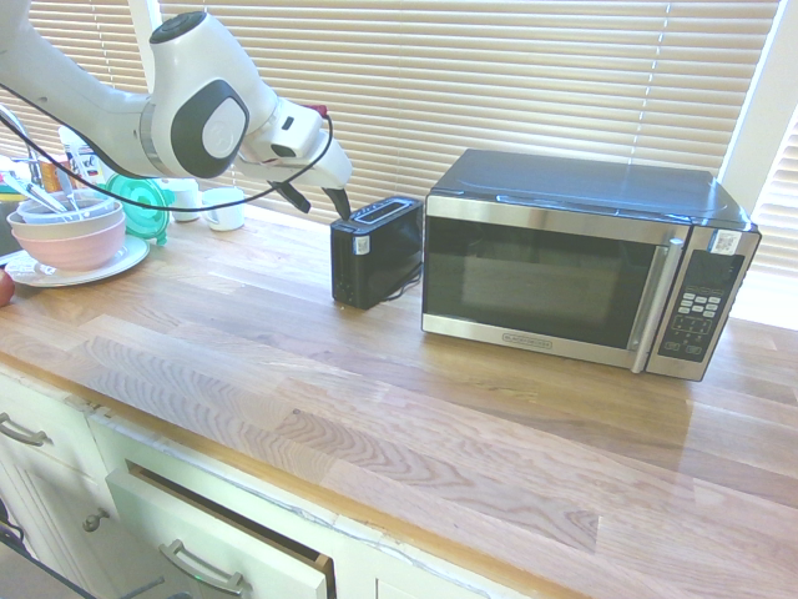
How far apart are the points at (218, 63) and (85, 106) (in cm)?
14.8
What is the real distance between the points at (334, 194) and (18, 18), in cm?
40.5
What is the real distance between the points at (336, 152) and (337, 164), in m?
0.01
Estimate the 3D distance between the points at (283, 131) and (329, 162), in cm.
6.8
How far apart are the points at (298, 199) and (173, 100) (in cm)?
30.7
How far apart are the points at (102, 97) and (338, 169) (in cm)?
27.5
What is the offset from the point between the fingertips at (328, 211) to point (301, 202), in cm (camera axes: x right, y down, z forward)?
-4.5, -1.4, -0.1
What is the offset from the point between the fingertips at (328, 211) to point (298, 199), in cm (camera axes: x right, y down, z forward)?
-4.8, -1.9, -0.8
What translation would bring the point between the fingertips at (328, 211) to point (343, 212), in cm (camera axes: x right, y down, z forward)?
3.0, 1.0, -4.4
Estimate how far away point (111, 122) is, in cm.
54.6
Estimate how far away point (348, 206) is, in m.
0.78
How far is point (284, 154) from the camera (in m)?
0.63
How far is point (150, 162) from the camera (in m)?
0.55
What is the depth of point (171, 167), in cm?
54.1
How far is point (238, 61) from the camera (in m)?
0.56
